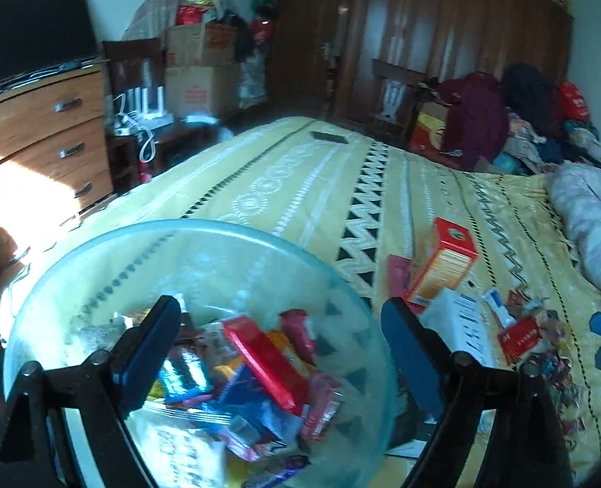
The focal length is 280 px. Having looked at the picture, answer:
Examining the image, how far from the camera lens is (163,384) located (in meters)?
0.203

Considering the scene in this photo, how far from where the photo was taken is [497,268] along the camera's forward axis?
0.612m

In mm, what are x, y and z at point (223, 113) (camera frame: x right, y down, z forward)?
(-462, -794, 1494)

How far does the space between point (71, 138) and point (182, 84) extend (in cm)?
80.0

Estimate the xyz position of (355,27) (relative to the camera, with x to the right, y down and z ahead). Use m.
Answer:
(0.460, -1.604, 1.557)

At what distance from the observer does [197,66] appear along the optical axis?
1.200m

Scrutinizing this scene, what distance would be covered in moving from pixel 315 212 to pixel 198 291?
12.93 inches

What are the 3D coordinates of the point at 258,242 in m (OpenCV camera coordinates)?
(-0.049, -0.002, 0.322)

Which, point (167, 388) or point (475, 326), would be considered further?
point (475, 326)

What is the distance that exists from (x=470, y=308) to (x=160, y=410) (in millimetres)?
353

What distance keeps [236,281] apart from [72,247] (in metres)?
0.297

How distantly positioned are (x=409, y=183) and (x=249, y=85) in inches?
56.31

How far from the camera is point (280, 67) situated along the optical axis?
2233 mm

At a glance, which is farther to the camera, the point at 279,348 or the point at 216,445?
the point at 279,348

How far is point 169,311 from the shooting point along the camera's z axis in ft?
0.323

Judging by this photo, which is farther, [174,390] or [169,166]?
[169,166]

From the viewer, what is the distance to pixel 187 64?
1.212 m

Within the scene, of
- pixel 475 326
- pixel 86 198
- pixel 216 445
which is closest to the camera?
pixel 216 445

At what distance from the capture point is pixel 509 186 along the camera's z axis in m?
1.120

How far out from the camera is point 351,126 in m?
1.937

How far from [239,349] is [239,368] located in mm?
28

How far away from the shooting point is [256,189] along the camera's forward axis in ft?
2.083

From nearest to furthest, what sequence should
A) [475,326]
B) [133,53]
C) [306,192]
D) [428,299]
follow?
[475,326] → [428,299] → [306,192] → [133,53]
